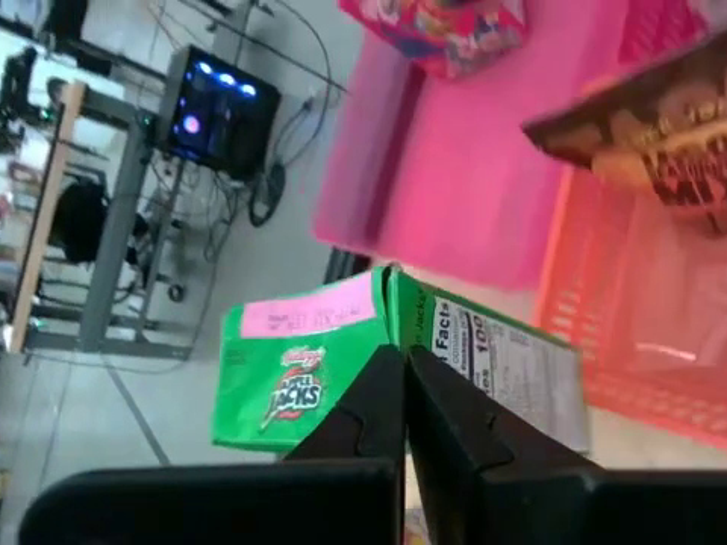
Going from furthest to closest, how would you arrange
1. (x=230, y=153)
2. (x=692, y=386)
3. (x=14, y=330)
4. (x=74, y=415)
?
(x=74, y=415) → (x=230, y=153) → (x=14, y=330) → (x=692, y=386)

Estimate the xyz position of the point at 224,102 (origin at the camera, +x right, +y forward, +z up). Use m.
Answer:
(-0.641, 2.259, 0.786)

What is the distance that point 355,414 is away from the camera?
7.3 centimetres

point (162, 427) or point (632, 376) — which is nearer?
point (632, 376)

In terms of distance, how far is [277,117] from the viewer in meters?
2.353

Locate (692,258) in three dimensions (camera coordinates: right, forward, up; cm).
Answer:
(16.1, 24.0, 0.7)

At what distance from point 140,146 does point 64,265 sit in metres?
1.186

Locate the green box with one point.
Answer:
[321,371]

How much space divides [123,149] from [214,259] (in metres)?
0.703

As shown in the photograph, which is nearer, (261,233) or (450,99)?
(450,99)

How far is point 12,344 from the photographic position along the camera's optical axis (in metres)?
1.981

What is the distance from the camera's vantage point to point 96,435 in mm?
3483

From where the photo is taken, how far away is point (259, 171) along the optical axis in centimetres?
239.9

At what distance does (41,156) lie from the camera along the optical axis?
2.279 m

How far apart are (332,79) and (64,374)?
385.0cm

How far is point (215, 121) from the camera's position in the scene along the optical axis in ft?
7.391

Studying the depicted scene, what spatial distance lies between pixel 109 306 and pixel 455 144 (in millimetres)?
2352

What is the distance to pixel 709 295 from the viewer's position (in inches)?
9.11
